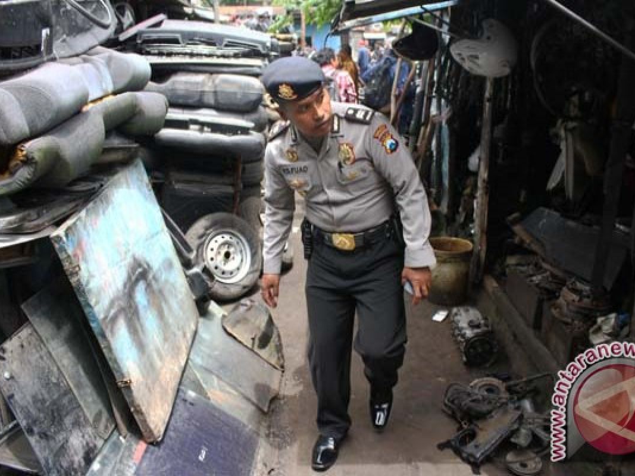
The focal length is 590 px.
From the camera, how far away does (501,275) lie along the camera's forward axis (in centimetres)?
512

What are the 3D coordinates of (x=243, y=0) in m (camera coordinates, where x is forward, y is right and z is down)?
(30.24, -3.77, -12.17)

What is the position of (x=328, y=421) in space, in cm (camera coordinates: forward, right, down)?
(340, 7, 106)

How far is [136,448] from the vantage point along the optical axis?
109 inches

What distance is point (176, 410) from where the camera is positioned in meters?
3.10

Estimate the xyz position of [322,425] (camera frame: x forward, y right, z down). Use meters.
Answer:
(3.42, 0.03, 1.09)

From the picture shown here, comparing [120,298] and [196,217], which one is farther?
[196,217]

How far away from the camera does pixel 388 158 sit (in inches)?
116

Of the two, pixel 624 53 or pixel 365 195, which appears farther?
pixel 365 195

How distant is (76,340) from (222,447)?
3.00 ft

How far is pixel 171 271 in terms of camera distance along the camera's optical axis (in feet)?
12.5

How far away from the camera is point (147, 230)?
3.63m

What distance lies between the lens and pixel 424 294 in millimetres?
3058

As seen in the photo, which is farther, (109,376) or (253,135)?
(253,135)

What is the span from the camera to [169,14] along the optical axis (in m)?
8.11

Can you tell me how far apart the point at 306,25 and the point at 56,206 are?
662 inches

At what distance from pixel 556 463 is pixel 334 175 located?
1871 millimetres

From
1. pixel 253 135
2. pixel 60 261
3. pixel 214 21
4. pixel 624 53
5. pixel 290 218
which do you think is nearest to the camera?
pixel 624 53

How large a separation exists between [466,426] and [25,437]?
2314 mm

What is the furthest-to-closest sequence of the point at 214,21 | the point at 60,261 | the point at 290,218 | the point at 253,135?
the point at 214,21, the point at 253,135, the point at 290,218, the point at 60,261

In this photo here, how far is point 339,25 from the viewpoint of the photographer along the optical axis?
3.75 m

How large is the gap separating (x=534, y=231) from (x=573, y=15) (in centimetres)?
204

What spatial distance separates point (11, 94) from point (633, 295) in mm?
3221
